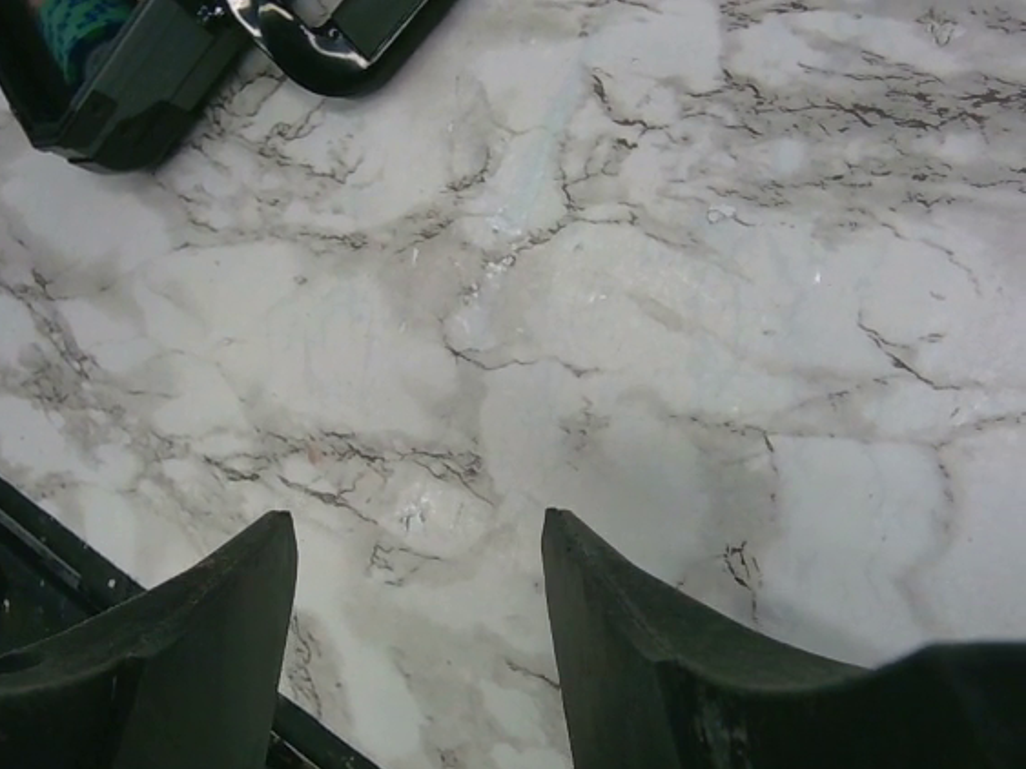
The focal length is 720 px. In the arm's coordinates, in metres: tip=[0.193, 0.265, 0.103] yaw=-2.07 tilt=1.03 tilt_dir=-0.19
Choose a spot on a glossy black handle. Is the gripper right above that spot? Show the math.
Glossy black handle: at (347, 55)
Where the gripper would land: (558, 516)
Error right in the picture ≈ -0.064 m
Error up in the picture ≈ 0.161 m
Picture right, in the arm's axes = (cos(yaw), sin(yaw)) = (cos(-2.07), sin(-2.07)) = (-0.479, -0.878)
Picture up, in the arm's axes = (-sin(yaw), cos(yaw)) = (0.878, -0.479)
Move = error right × picture right + error up × picture up = -0.064 × (-0.479, -0.878) + 0.161 × (0.878, -0.479) = (0.172, -0.021) m
Goal = tip + move = (0.193, 0.265) + (0.172, -0.021) = (0.365, 0.244) m
Distance to move = √(0.172² + (-0.021)²) = 0.173 m
Lined up (within 0.02 m)? 0.173 ≥ 0.02, so no
